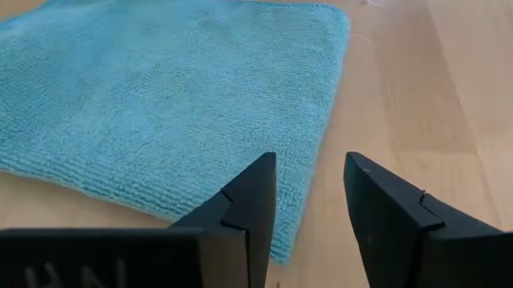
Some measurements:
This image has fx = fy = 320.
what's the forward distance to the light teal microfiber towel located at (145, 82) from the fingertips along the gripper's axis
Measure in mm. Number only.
92
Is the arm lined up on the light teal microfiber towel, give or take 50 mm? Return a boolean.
false
